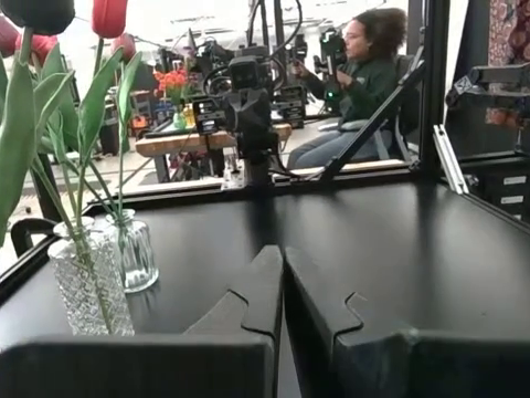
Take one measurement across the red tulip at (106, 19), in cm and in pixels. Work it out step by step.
Real size ≈ 2.4 cm
Endpoints: (92, 19), (125, 19)
Size in the image = 125 - 92 = 33 px
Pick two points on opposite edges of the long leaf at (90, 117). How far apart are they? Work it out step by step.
Real size ≈ 7.8 cm
Endpoints: (80, 153), (106, 62)
Size in the image = √((106 - 80)² + (153 - 62)²) = 95 px
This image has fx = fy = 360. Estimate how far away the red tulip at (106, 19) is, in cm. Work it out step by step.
Depth = focal length × real size / size in the image = 360 × 2.4 / 33 = 26.2 cm
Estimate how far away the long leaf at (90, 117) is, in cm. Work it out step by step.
Depth = focal length × real size / size in the image = 360 × 7.8 / 95 = 29.6 cm
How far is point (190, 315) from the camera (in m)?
0.40
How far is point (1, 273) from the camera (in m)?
0.51
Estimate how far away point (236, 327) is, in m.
0.06
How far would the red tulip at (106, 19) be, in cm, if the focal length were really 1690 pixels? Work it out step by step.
Depth = focal length × real size / size in the image = 1690 × 2.4 / 33 = 122.9 cm
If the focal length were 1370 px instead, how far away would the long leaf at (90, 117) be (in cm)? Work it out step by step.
Depth = focal length × real size / size in the image = 1370 × 7.8 / 95 = 112.5 cm
